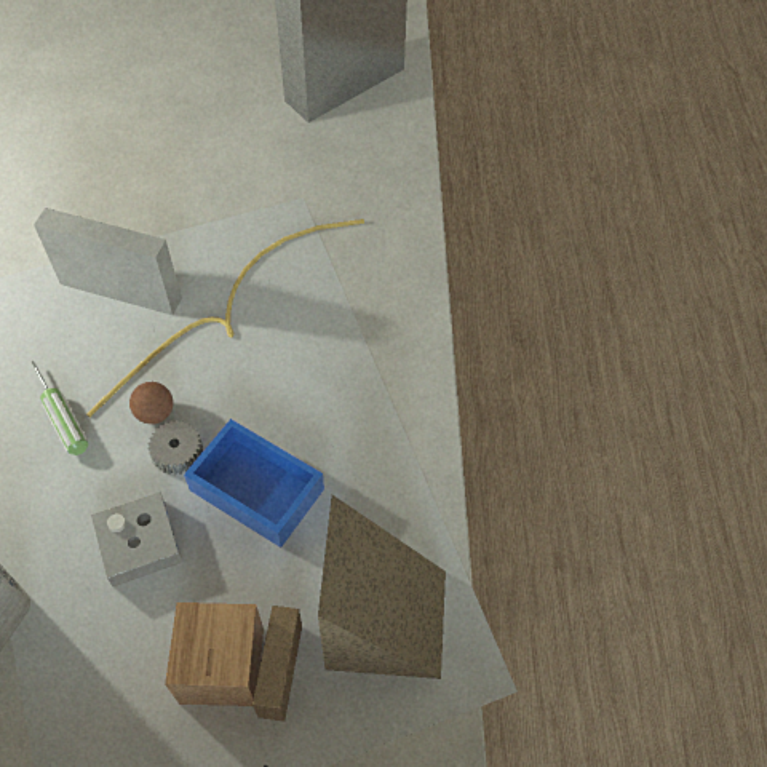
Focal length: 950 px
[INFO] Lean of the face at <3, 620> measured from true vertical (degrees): 0
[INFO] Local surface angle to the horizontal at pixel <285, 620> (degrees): 0
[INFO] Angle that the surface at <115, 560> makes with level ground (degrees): 0
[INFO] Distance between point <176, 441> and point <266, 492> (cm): 11
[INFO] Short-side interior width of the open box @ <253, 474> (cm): 6
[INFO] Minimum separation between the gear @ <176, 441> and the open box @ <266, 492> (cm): 1
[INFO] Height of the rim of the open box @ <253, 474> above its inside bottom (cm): 3
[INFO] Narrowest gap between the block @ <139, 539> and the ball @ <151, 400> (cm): 8
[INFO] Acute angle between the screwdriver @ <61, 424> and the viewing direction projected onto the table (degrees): 34
